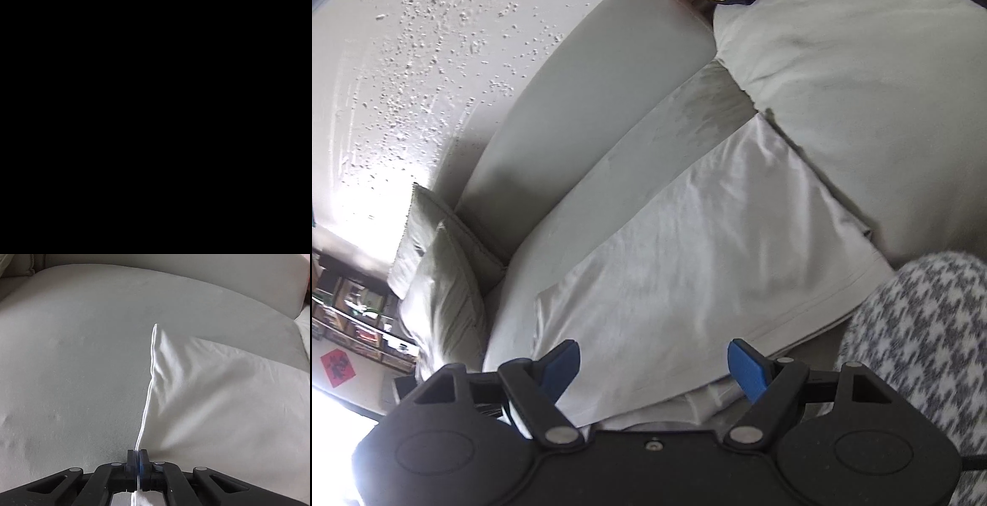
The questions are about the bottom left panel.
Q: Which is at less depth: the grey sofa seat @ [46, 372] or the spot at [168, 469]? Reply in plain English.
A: Of the grey sofa seat @ [46, 372] and the spot at [168, 469], the one in front from the camera's view is the spot at [168, 469].
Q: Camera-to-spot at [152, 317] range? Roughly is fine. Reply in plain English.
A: Seen from the camera, the spot at [152, 317] lies at a depth of 33 cm.
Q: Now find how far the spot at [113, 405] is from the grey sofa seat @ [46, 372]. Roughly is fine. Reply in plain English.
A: The distance from the grey sofa seat @ [46, 372] to the spot at [113, 405] is 10 cm.
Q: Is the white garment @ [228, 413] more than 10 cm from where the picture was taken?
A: yes
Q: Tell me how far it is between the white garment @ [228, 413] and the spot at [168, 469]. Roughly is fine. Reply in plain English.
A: Going straight from the white garment @ [228, 413] to the spot at [168, 469] covers 15 cm.
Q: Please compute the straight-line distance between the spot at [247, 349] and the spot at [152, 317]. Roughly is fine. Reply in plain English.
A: The 3D distance between the spot at [247, 349] and the spot at [152, 317] comes to 18 cm.
